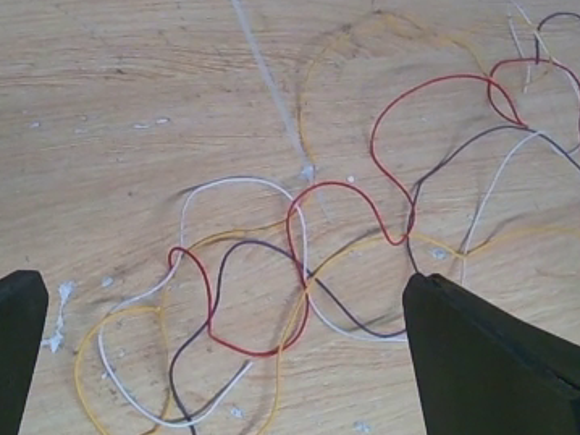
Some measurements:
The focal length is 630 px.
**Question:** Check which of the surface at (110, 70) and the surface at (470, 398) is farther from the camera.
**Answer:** surface at (110, 70)

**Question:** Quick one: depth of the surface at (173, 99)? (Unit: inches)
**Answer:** 16.1

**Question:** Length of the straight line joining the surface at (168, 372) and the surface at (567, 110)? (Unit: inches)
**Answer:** 17.1

